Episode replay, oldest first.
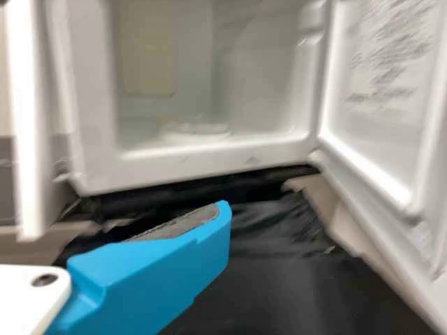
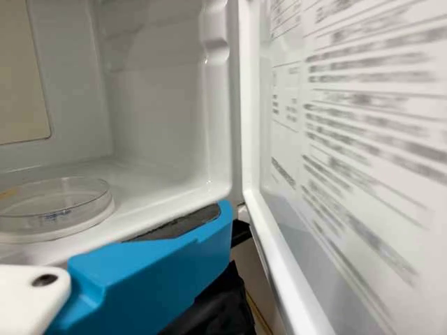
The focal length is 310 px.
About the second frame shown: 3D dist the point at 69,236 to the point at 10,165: 19.6 cm.
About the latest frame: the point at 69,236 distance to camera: 22.2 cm.
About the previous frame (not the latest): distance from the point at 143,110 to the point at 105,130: 24.4 cm.
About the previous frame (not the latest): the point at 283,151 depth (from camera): 40.8 cm.
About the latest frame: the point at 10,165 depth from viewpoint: 35.7 cm.
